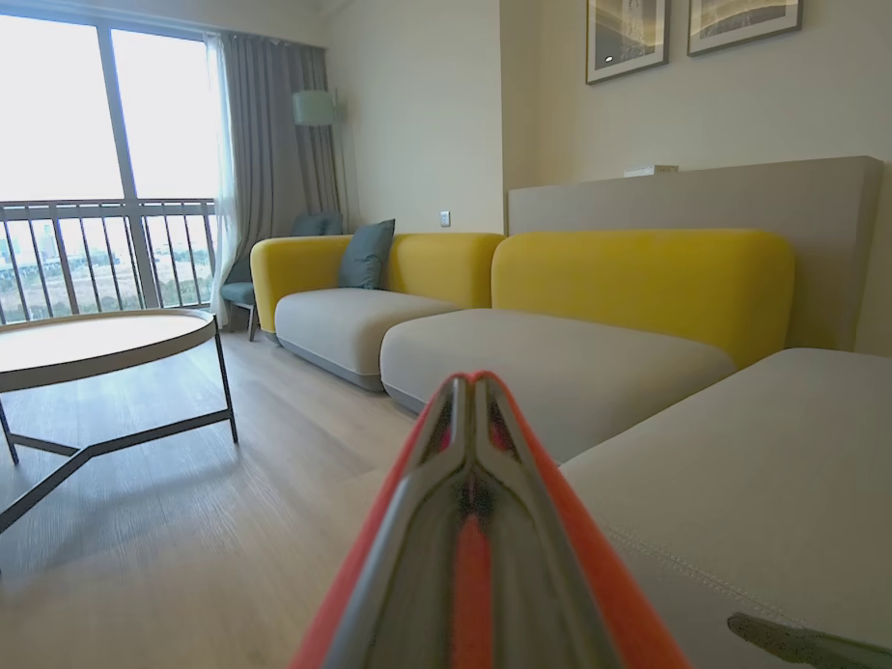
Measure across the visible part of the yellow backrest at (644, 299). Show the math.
Real size ≈ 113.4 cm
Opposite edges: (493, 299), (792, 299)
Size in pixels = 792 - 493 = 299 px
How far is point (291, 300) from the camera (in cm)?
255.3
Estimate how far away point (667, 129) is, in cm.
207.6
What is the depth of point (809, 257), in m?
1.424
